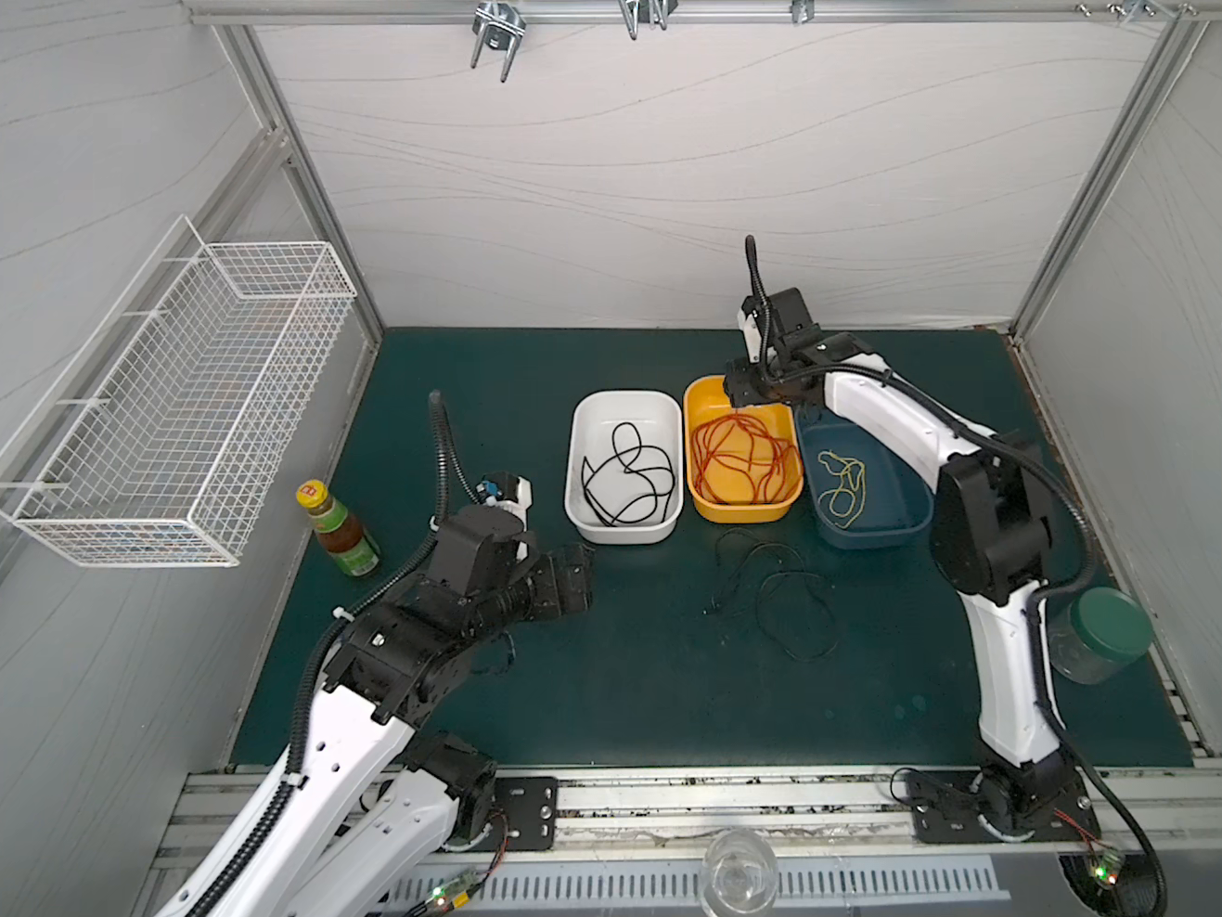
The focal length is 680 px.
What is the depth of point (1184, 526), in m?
0.655
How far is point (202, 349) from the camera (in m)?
0.765
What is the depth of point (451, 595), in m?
0.539
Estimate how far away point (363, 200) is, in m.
1.044
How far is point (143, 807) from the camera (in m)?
0.711
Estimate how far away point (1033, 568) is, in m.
0.593
